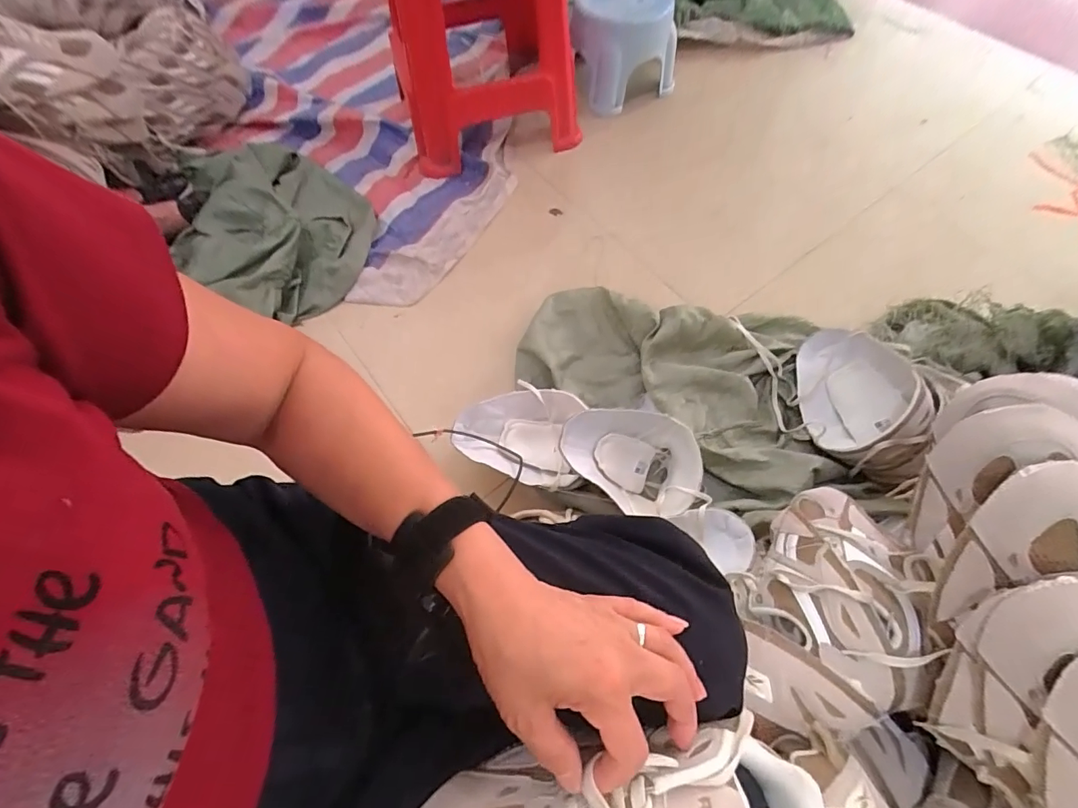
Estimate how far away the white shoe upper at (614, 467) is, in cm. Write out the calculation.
Edge pixels: (563, 456), (702, 457)
Real span ≈ 21.2 cm
Span in pixels = √((702 − 563)² + (457 − 456)²) = 139 px
Focal length ≈ 470 px
Distance = focal length × real span / span in pixels = 470 × 21.2 / 139 = 71.7 cm
